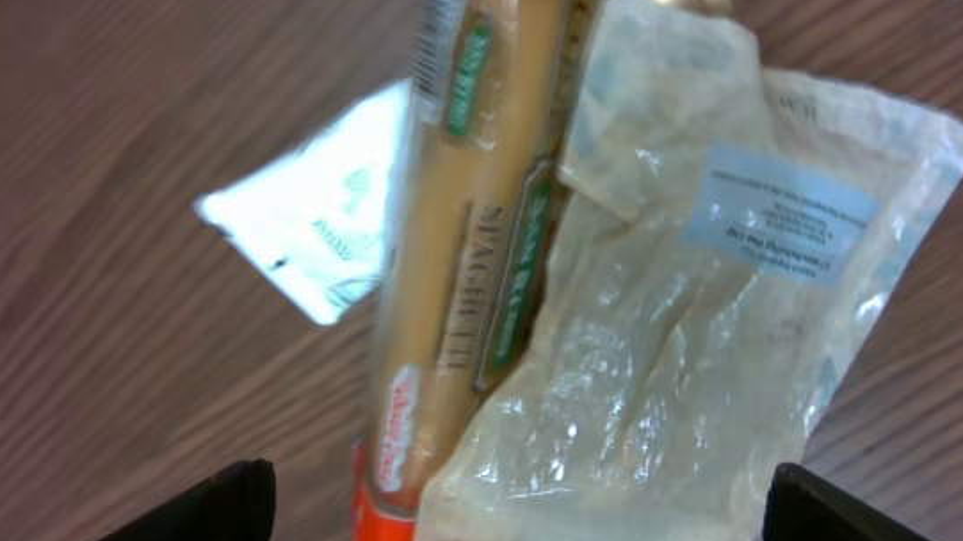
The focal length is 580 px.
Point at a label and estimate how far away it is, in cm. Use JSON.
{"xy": [776, 214], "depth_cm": 18.0}
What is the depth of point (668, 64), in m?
0.176
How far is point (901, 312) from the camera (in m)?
0.251
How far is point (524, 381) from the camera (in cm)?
19.8
